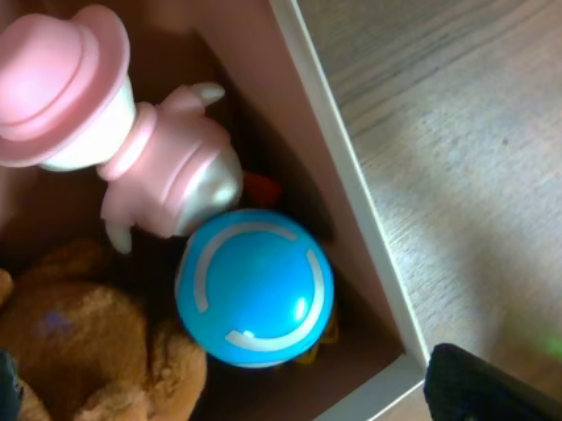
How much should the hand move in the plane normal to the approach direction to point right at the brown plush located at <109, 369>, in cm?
left 3.8 cm / down 3.4 cm

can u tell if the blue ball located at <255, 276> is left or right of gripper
right

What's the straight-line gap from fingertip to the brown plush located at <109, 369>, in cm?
6.1 cm

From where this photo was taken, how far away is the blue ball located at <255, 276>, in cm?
14.0 cm

